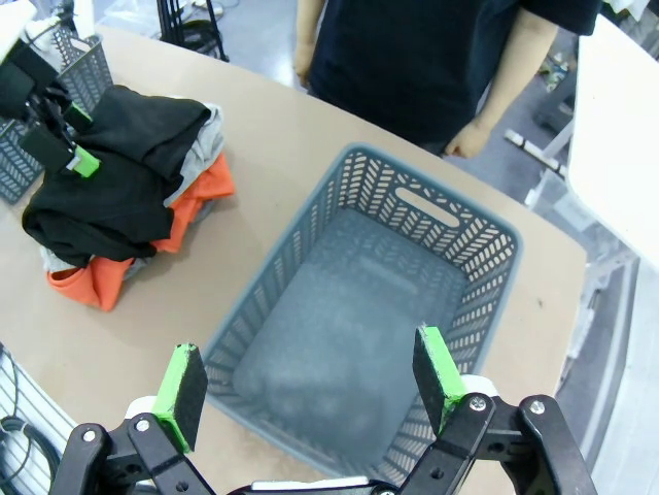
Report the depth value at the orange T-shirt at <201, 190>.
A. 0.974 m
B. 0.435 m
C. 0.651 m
B
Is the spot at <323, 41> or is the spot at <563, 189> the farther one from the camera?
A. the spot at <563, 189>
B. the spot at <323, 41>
A
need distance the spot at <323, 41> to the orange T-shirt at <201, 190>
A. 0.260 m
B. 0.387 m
B
